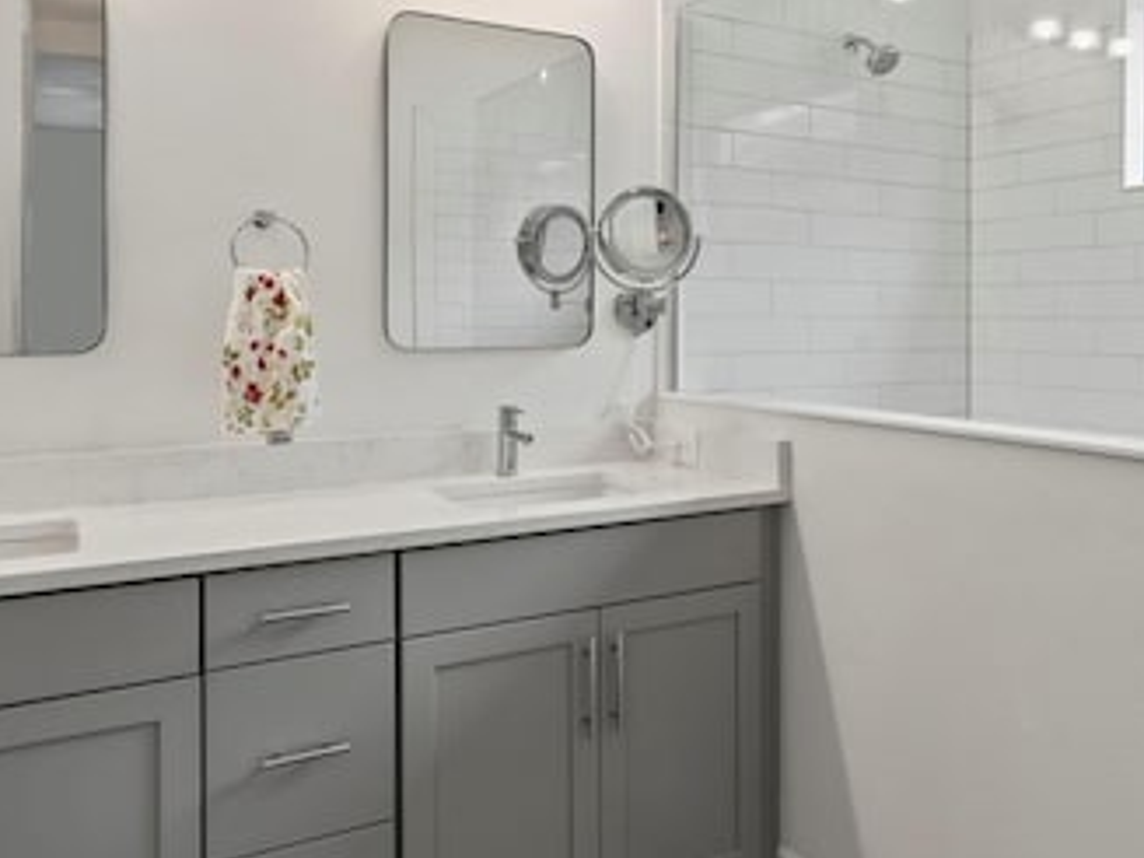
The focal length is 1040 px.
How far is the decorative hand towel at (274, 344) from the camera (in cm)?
199.3
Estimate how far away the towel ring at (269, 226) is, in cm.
209.8
